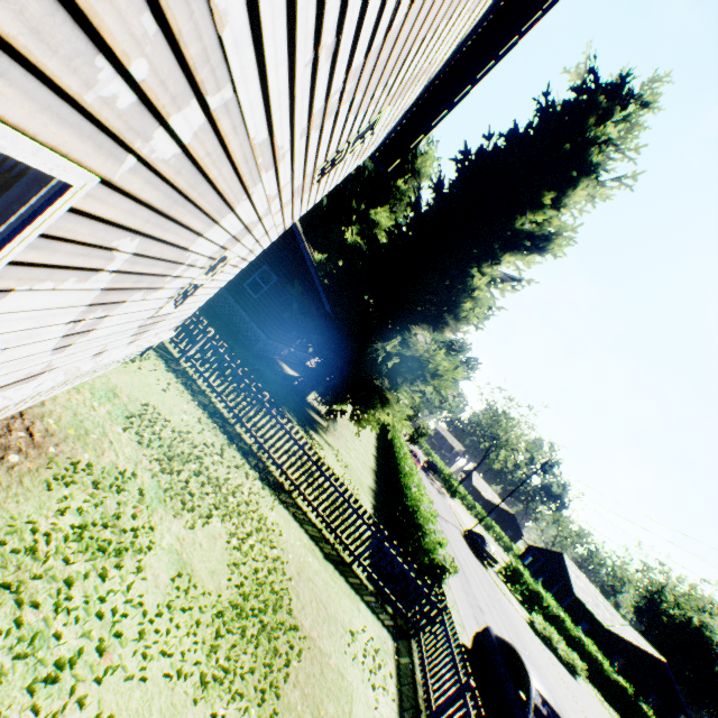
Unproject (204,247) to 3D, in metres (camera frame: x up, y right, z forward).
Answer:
(1.45, -2.01, 4.67)

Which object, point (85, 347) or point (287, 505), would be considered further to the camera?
point (287, 505)

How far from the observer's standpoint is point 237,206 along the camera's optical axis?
4.26 metres

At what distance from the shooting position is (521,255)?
66.0ft

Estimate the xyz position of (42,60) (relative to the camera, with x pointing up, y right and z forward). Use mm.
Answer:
(1021, -1082, 1226)

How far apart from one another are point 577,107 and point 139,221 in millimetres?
23152

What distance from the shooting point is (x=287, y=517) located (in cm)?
884

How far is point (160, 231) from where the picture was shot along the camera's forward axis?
3.19 m

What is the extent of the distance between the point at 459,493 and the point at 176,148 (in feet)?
214

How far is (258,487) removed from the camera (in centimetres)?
868

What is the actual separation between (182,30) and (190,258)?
3.35m

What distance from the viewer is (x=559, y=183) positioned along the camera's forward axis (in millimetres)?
18891

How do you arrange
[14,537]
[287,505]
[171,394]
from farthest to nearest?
1. [287,505]
2. [171,394]
3. [14,537]

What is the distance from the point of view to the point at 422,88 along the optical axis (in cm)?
666

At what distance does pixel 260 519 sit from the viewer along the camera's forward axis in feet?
25.4

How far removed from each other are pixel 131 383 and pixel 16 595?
15.7 ft

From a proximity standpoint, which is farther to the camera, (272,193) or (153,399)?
(153,399)

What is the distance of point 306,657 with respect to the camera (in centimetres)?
589

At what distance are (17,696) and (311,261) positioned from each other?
17194 mm

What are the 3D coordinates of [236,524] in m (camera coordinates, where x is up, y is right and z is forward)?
(-3.19, -2.36, 6.91)

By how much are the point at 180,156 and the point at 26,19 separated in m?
1.35

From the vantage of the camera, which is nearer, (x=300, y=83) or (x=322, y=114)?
(x=300, y=83)

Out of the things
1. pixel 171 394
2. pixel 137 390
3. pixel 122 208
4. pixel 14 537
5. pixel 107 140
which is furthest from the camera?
pixel 171 394
